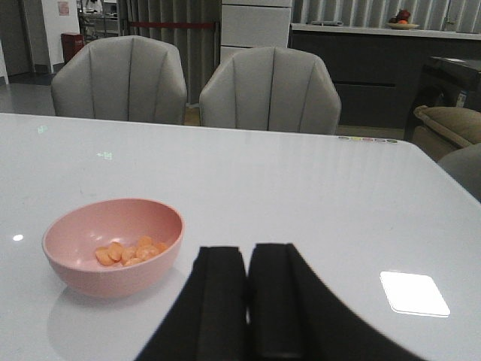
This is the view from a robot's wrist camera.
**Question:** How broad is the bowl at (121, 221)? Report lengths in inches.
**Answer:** 5 in

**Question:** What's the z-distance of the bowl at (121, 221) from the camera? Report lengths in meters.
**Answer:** 0.43 m

